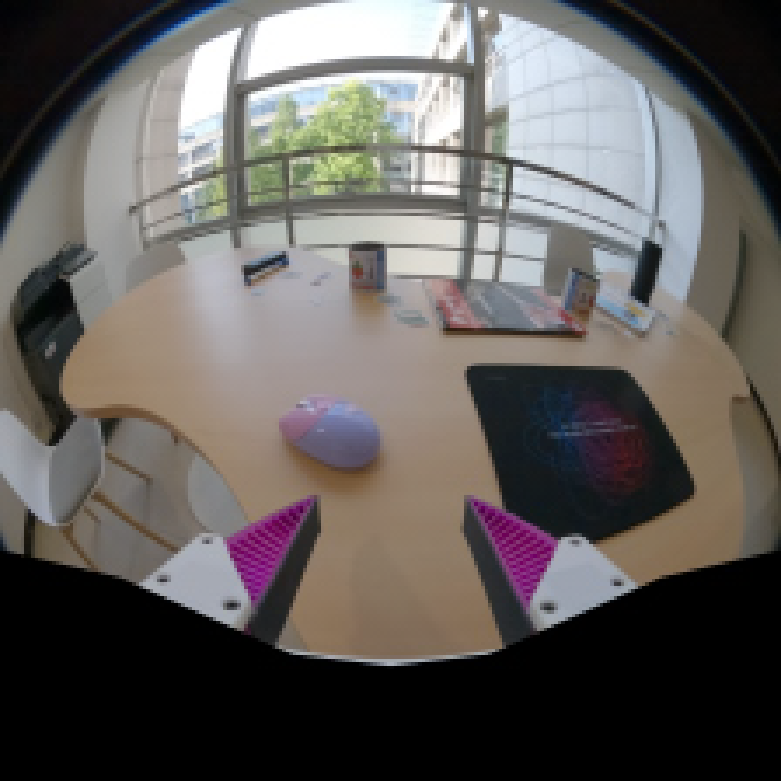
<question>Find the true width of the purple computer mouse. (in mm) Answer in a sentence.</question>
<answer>The span of the purple computer mouse from edge to edge is 53 mm.</answer>
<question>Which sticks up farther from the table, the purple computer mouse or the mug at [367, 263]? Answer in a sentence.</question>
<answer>Of the purple computer mouse and the mug at [367, 263], the mug is taller.</answer>
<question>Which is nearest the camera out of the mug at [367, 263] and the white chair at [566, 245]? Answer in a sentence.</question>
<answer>Of the mug at [367, 263] and the white chair at [566, 245], nearest the camera position is the mug.</answer>
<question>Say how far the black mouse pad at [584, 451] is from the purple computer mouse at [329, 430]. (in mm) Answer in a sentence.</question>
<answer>The direct distance between the black mouse pad at [584, 451] and the purple computer mouse at [329, 430] works out to 263 mm.</answer>
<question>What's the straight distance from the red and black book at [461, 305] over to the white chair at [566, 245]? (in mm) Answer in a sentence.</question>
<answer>From the red and black book at [461, 305] to the white chair at [566, 245] it is 1240 mm.</answer>
